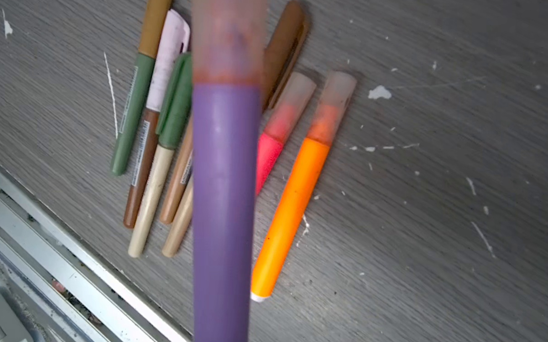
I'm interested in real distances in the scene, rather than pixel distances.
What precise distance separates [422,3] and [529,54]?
0.053 m

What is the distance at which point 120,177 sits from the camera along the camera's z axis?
21.0cm

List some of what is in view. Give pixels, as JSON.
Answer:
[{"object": "purple marker", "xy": [221, 224]}]

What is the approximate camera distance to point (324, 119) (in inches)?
6.92

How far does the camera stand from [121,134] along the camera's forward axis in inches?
7.72

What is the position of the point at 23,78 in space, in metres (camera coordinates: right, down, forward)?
(-0.200, -0.071, 0.219)

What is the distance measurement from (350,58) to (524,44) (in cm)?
7.7

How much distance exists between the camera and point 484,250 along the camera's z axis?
179 mm

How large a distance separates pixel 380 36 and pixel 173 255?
0.175 metres

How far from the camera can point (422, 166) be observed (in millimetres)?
182

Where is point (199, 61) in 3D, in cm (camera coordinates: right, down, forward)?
(-1.6, -2.1, 6.4)

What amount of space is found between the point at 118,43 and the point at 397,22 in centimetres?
17.3

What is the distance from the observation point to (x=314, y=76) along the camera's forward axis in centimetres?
18.8

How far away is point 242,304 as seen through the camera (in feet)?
0.247

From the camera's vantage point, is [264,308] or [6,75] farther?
[6,75]

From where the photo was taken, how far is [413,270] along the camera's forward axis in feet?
0.607

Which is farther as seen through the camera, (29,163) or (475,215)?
(29,163)

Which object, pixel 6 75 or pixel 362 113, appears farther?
pixel 6 75
